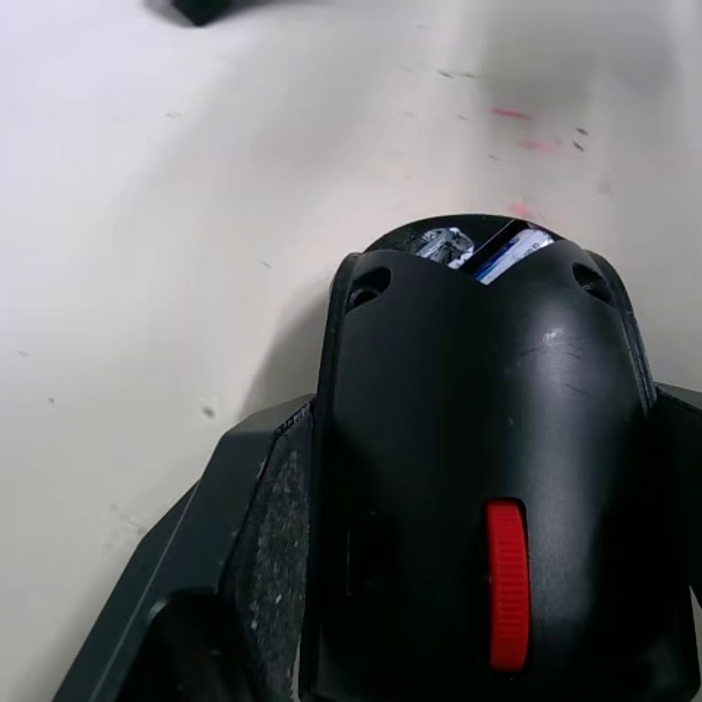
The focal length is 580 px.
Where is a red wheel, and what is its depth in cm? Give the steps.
Position in the image: (503, 581)
Opposite edges: (506, 499), (511, 671)
Size in pixels = √((511 - 506)² + (671 - 499)²) = 172 px
True size ≈ 2.0 cm
Distance = focal length × true size / size in pixels = 580 × 2.0 / 172 = 6.7 cm
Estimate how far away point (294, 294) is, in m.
0.138
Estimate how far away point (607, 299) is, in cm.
10.9
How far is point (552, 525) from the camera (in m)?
0.077
